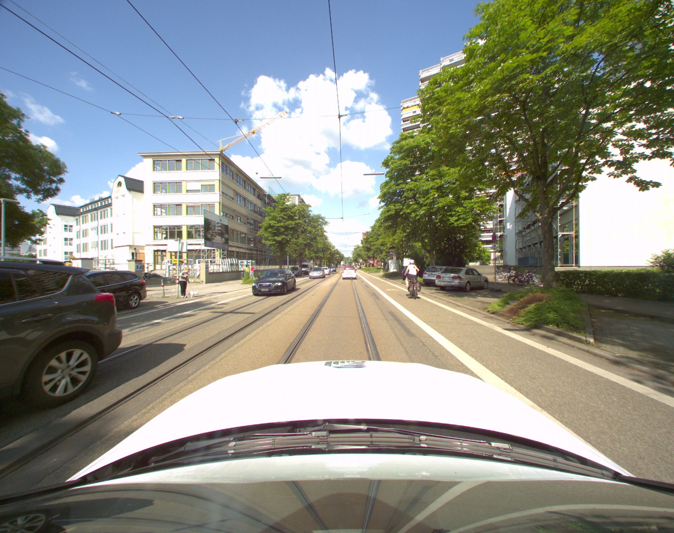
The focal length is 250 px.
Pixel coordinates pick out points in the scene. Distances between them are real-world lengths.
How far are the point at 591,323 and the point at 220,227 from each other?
28798mm

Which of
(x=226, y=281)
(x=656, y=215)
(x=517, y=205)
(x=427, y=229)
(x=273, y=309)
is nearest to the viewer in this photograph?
(x=273, y=309)

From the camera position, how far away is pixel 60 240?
73.5m

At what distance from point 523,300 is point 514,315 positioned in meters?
0.49

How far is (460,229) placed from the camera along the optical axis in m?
22.9

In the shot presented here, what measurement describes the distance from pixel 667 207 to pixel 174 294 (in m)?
27.6

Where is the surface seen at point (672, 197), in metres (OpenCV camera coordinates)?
(17.59, -3.53, 13.43)

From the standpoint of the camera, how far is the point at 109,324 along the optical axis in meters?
3.39

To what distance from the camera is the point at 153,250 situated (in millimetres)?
43630

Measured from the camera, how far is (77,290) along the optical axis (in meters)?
3.20

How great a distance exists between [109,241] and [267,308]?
78380 millimetres

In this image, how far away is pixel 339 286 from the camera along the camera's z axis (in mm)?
18455

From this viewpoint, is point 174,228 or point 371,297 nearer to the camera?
point 371,297

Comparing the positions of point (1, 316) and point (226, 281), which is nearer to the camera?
point (1, 316)

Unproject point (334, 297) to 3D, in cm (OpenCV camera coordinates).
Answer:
(-35, 155, 1232)

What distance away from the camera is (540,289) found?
7.94 m

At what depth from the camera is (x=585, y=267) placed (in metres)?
15.0

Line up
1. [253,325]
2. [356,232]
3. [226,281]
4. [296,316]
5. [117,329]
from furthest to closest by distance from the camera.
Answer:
[356,232], [226,281], [296,316], [253,325], [117,329]

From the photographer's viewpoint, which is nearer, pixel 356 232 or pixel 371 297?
pixel 371 297

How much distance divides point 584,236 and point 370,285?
13.3 m

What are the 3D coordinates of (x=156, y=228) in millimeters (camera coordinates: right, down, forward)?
(-33539, -6465, 45790)

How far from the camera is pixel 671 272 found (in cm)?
953

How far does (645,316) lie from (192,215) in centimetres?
5102
